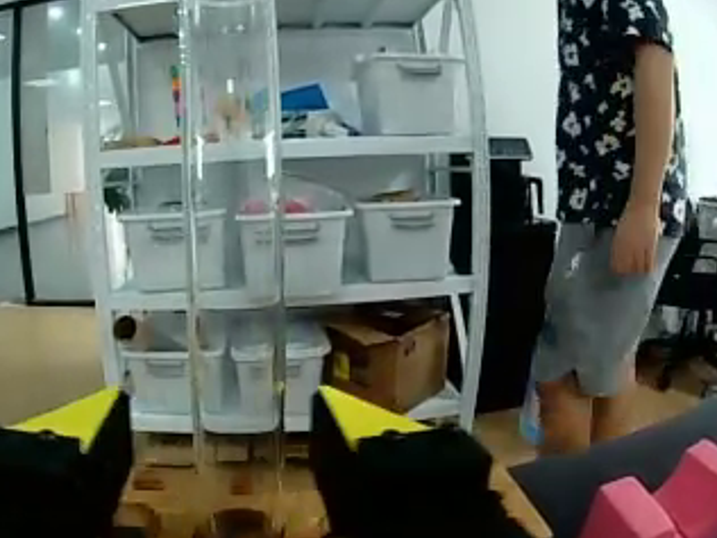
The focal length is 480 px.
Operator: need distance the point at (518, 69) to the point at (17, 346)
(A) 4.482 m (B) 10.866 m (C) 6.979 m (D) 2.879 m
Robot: D
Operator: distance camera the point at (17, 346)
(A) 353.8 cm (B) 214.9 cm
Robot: B
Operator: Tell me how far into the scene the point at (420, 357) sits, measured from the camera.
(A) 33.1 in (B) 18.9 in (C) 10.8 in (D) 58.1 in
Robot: D
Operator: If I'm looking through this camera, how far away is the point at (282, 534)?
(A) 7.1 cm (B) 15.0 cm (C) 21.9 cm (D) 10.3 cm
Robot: D
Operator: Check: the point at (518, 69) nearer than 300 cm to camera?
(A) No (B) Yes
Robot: B
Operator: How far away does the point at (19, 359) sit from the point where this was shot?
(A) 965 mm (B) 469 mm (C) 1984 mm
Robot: C
